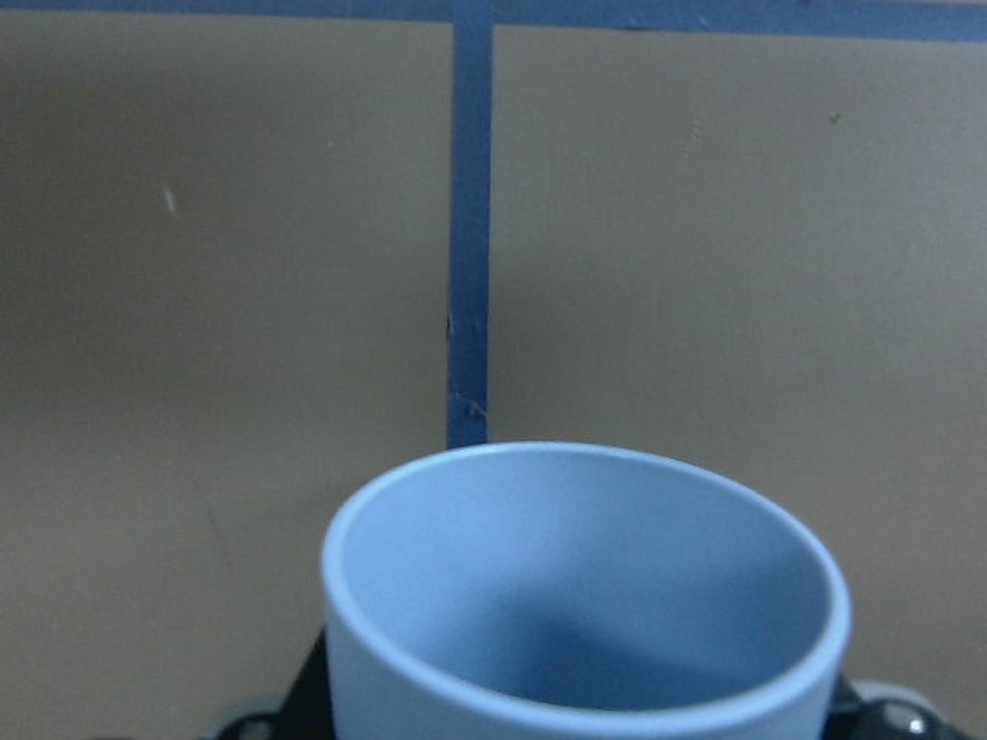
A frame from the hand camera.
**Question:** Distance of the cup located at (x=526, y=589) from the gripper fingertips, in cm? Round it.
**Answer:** Around 2 cm.

